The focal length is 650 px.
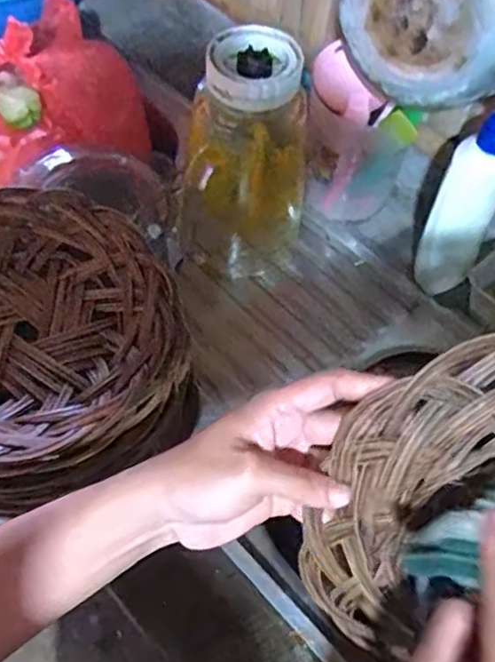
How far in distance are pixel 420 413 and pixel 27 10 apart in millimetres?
841

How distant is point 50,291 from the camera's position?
1.780 ft

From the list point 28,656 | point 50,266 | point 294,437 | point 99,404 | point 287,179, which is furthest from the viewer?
point 28,656

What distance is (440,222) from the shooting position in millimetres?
708

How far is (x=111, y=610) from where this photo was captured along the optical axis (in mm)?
1370

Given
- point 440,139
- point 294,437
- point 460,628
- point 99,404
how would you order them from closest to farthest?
point 460,628 → point 294,437 → point 99,404 → point 440,139

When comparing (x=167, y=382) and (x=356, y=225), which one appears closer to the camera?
(x=167, y=382)

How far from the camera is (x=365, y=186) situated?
840 mm

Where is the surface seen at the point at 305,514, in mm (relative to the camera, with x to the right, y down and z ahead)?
(34, 108, 370)

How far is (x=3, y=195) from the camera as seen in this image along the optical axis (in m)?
0.56

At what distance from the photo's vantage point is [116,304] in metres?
0.53

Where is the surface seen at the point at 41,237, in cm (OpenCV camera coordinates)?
(-17.7, -7.7, 55.7)

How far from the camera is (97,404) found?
0.48 m

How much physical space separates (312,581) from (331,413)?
117mm

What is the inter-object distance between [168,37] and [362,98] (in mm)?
488

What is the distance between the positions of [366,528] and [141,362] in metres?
0.22

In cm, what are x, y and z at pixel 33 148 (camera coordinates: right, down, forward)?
(-26.1, -21.6, 79.9)

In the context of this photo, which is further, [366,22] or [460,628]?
[366,22]

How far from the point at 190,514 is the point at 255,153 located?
0.43 meters

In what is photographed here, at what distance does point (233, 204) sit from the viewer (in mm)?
719

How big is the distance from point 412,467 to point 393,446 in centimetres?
1.5

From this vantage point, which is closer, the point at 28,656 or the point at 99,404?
the point at 99,404

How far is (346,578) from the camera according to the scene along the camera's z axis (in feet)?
1.24
